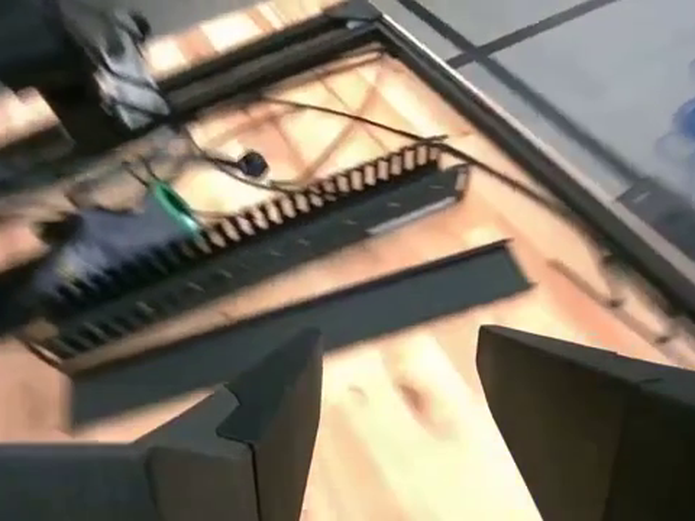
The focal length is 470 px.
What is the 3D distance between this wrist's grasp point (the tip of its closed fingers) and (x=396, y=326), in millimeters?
283

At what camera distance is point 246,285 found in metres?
0.423

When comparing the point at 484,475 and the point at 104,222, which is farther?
the point at 104,222

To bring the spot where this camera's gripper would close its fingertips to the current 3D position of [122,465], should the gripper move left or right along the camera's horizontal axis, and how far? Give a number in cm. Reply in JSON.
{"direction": "left", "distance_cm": 2.9}

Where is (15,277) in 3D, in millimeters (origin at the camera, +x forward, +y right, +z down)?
(431, -306, 15)

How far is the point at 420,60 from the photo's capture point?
1.858 ft

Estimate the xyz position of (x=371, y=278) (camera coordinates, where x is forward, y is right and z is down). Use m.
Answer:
(0.417, 0.021, 0.016)

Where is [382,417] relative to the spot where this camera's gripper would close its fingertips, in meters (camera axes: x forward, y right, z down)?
(0.241, 0.014, 0.099)

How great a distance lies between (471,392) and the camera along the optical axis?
35.5 centimetres

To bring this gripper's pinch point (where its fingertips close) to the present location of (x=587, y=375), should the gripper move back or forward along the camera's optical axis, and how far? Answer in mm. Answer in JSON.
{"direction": "back", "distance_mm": 40}

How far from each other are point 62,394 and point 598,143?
1742 mm

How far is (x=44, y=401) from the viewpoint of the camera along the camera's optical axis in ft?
1.250

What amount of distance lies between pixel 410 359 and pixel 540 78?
5.923 feet

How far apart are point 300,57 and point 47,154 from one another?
31.1cm

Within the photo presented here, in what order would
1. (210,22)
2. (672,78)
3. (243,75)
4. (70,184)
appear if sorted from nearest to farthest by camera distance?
(70,184), (243,75), (210,22), (672,78)

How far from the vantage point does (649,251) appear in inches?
15.25

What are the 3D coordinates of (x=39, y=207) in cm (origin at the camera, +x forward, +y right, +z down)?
(49.7, -32.5, -5.6)

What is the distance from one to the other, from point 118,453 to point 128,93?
599mm

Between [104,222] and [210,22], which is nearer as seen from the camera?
[104,222]

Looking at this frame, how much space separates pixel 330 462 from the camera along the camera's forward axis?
1.102 ft

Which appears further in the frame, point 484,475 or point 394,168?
point 394,168

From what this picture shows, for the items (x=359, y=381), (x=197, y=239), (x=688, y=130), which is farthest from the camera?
(x=688, y=130)

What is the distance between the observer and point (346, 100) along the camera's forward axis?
0.555 m

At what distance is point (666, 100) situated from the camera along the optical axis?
1.706 metres

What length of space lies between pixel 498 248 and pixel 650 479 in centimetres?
38.5

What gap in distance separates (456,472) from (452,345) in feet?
0.316

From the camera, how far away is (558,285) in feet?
1.303
